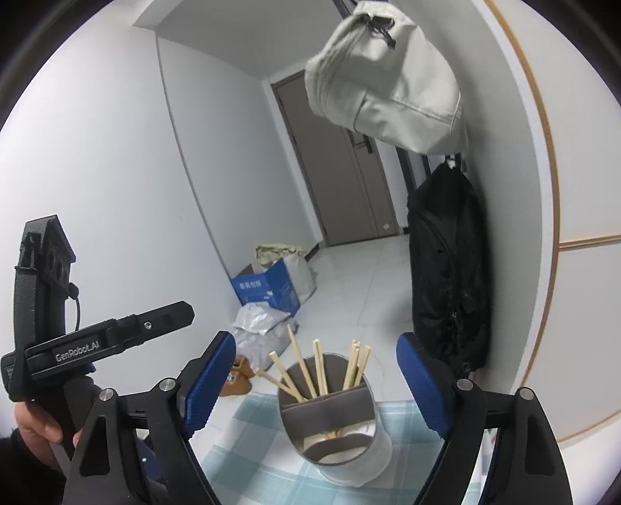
what is the distance from camera to the checked cloth at pixel [248, 435] minus the distance to the holder at pixel [337, 423]
Use millimetres. Reply in plain English.
The checked cloth at pixel [248, 435] is farther by 111 millimetres.

Estimate the distance between the camera and the surface at [183, 251]. Use millimetres. Reply in plain English.
It's 1167 millimetres away.

Give the 3D distance separating the surface at [179, 384] and the holder at pixel [337, 423]. Use millimetres. Reply in plain English.
Roughly 241 millimetres.

